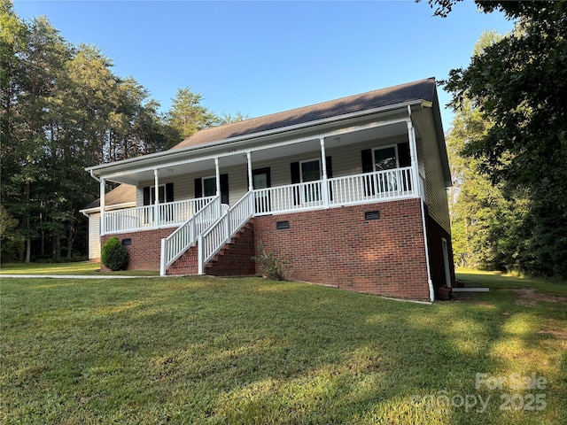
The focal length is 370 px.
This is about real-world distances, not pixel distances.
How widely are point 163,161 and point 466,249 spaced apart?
88.9ft

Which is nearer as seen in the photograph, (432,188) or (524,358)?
(524,358)

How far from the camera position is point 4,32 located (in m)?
22.8

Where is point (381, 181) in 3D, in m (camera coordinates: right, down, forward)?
(2.89, -0.93, 10.95)

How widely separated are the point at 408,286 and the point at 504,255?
64.7 feet

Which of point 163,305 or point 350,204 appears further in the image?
point 350,204

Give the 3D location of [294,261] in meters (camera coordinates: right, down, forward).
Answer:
(0.31, 1.38, 10.41)

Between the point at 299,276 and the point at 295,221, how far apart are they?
5.10 ft

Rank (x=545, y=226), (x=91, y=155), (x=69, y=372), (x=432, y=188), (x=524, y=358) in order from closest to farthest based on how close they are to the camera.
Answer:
(x=69, y=372) → (x=524, y=358) → (x=432, y=188) → (x=545, y=226) → (x=91, y=155)

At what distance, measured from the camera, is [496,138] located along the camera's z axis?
7.41 meters

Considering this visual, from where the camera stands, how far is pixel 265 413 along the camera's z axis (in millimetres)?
2805

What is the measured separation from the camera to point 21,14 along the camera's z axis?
26.6 meters

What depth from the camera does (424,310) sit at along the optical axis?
7.01m

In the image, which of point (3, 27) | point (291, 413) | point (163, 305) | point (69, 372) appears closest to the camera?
point (291, 413)

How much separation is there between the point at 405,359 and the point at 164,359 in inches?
98.9

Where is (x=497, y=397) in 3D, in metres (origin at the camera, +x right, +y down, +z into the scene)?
(1.84, 1.59, 3.19)

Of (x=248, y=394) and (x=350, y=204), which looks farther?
(x=350, y=204)

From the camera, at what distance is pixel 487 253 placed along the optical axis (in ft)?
85.6

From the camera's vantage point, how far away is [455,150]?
1192 inches

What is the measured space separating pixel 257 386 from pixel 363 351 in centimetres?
148

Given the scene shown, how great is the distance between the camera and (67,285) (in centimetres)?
750

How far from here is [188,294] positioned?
654 cm

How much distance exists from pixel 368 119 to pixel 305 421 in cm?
846
